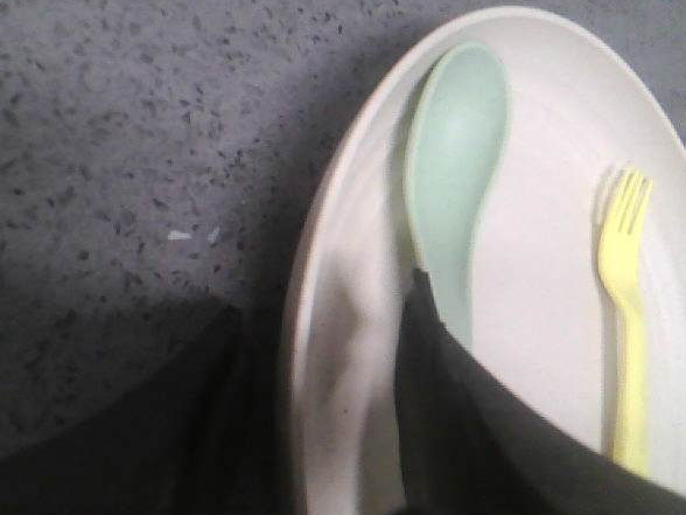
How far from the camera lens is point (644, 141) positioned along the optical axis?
222 mm

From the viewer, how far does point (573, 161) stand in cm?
21.7

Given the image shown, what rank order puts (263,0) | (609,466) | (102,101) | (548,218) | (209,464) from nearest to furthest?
(609,466) < (209,464) < (102,101) < (263,0) < (548,218)

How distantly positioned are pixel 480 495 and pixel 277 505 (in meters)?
0.07

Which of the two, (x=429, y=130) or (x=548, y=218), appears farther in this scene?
(x=548, y=218)

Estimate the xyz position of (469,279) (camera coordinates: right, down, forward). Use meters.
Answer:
(0.036, 0.006, 0.166)

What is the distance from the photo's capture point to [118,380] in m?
0.12

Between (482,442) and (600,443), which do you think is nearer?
(482,442)

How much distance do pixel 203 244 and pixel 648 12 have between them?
294 millimetres

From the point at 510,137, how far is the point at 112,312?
0.14 metres

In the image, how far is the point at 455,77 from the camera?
6.01 inches

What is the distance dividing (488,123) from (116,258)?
0.11 meters

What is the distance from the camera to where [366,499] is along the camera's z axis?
14.4 cm

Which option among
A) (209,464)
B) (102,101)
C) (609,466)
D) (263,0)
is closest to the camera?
(609,466)

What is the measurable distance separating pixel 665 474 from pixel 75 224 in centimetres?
24.4

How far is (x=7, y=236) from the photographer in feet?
0.34

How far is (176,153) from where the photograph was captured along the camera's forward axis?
127 mm

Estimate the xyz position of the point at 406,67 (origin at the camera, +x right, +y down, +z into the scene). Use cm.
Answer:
(1.5, -4.4, 13.1)

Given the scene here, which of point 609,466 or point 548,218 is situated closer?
point 609,466

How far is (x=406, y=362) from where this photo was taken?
0.12 meters

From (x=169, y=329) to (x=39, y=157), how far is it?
43 mm

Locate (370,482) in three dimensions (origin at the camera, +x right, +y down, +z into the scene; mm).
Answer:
(7, 55, 145)

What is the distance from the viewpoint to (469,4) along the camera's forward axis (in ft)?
0.66
